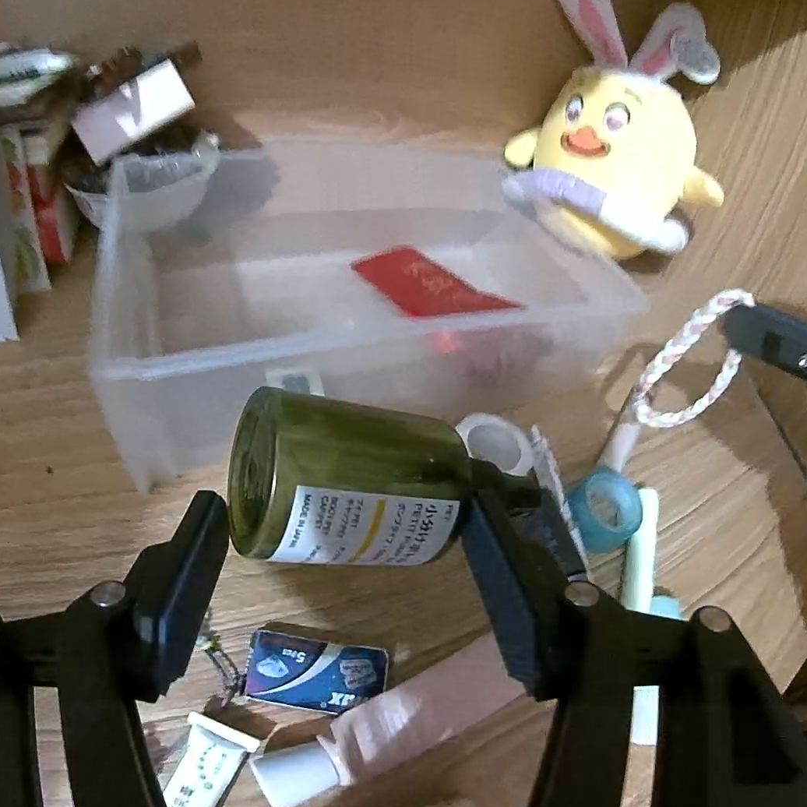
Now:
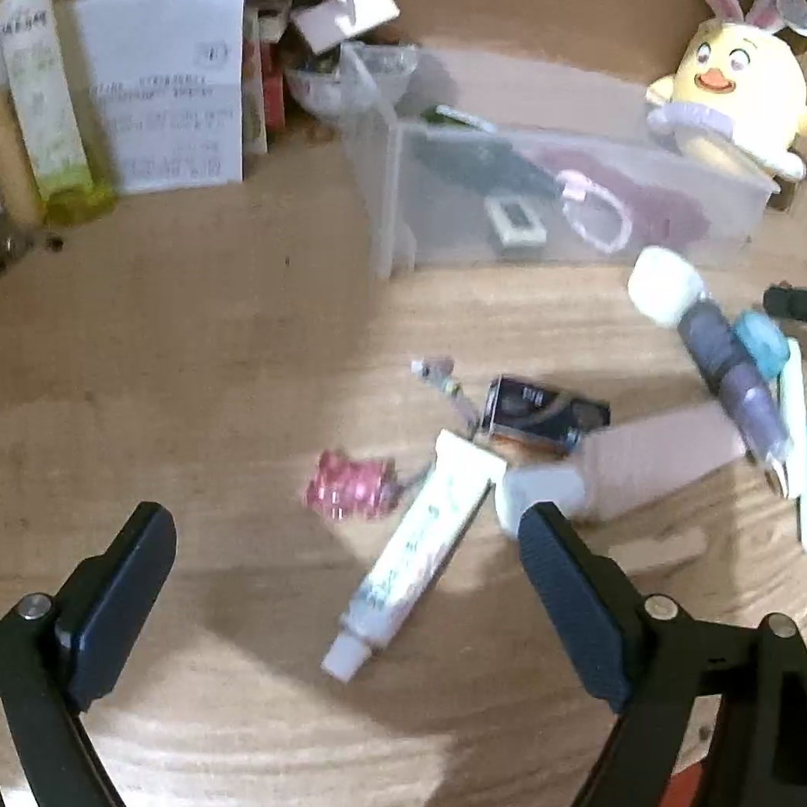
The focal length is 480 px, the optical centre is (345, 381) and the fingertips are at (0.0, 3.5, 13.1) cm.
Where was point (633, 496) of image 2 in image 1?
[398, 757]
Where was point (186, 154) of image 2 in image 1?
out of view
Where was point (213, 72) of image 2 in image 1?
out of view
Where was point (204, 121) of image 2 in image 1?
out of view
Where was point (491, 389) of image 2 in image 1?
[251, 644]
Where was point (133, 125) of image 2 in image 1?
out of view
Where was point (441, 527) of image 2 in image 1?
[195, 804]
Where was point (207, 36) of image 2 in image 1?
out of view
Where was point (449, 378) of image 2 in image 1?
[205, 634]
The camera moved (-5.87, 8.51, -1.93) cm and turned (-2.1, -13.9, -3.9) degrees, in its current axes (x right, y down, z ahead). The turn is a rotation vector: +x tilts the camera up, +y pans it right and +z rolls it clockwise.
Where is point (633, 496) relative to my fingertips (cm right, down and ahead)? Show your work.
Match in image 1: (398, 757)
Lens distortion: too large to triangulate
Depth by eye: about 14.5 cm
Right of the camera: about 10.3 cm
Down from the camera: about 4.1 cm
Offset = (right, down, depth) - fingertips = (10.3, 4.1, 14.5) - (0.0, 3.5, 13.1) = (10.3, 0.6, 1.4) cm
Would the fingertips close on that exact spot? no
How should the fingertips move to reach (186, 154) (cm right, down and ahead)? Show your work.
Match in image 1: out of view, so can't triangulate
Depth by eye: about 27.1 cm
Right of the camera: about -10.2 cm
Down from the camera: about -14.6 cm
Offset = (right, down, depth) - fingertips = (-10.2, -14.6, 27.1) - (0.0, 3.5, 13.1) = (-10.2, -18.1, 14.0) cm
Would the fingertips close on that exact spot? no
